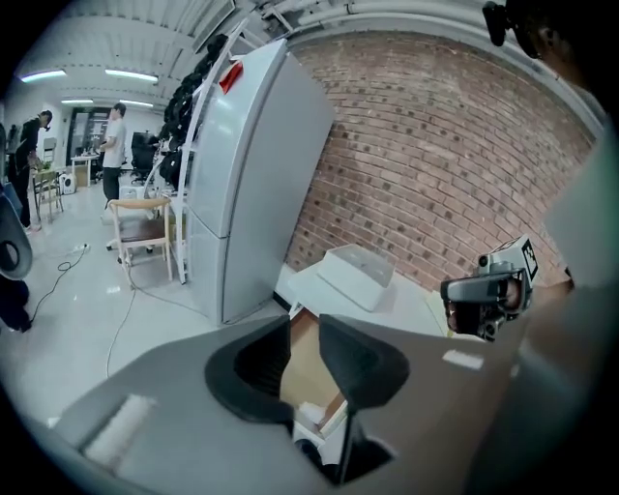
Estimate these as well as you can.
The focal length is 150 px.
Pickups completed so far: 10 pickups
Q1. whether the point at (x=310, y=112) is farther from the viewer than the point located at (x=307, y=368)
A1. Yes

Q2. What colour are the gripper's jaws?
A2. The gripper's jaws are black.

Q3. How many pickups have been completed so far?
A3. 10 pickups have been completed so far.

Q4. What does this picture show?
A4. A fisheye view past a black gripper shows a bright workspace with a tall fridge-like cabinet, a brick wall, a chair and people in the background.

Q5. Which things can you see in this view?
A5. I can see a black gripper, a tall pale cabinet, a brick wall, a wooden chair, a white box, cables on the floor and people.

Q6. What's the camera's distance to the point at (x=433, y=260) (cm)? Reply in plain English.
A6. About 64.0 cm.

